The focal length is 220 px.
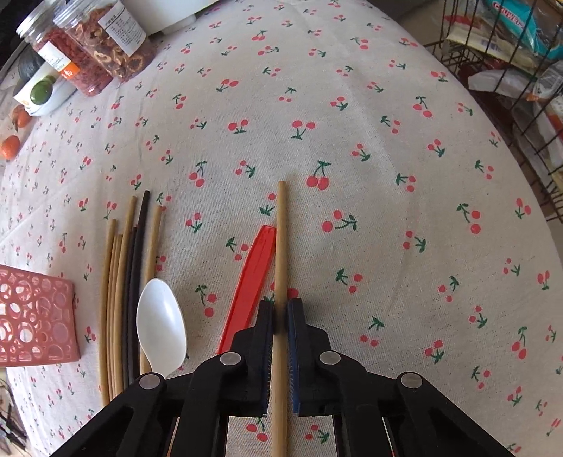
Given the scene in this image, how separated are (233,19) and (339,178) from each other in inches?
8.38

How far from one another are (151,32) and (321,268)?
298 millimetres

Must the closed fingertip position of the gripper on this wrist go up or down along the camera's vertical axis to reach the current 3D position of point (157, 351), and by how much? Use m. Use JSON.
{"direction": "down", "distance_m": 0.029}

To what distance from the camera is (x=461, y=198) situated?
11.8 centimetres

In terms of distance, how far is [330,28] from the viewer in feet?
0.548

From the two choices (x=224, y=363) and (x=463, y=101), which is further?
(x=463, y=101)

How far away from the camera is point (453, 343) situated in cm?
10.3

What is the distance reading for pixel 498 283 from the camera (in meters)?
0.102

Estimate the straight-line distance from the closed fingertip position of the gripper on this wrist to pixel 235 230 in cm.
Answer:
5.0

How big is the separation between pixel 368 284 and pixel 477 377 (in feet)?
0.276

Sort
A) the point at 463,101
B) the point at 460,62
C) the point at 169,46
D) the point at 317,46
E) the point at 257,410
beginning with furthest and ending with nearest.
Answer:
the point at 460,62, the point at 169,46, the point at 317,46, the point at 463,101, the point at 257,410

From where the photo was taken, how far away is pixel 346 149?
0.140 meters

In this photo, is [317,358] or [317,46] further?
[317,46]

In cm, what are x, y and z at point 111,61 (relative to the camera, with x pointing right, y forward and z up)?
(-17.0, 17.2, 17.4)

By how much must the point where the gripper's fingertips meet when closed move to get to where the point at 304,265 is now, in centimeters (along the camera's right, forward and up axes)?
(1.0, 0.1, 2.2)

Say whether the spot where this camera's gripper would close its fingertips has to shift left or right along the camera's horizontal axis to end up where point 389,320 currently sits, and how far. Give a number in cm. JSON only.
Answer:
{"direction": "right", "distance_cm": 5.0}

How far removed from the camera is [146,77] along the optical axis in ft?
0.642

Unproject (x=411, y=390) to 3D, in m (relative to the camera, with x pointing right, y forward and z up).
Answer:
(0.039, 0.061, -0.046)

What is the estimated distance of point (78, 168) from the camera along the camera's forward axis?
18.7 centimetres

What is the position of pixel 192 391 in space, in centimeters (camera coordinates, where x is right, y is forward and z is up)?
(-2.6, 6.3, -4.5)

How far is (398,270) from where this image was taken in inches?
4.70

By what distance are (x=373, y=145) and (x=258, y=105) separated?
8.1 centimetres

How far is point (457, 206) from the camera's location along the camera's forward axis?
0.118 meters

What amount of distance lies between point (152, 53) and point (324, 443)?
1.166 ft

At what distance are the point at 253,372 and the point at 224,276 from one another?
0.223 feet

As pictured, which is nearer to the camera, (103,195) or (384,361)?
(384,361)

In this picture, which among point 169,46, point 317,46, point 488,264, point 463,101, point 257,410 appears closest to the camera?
point 257,410
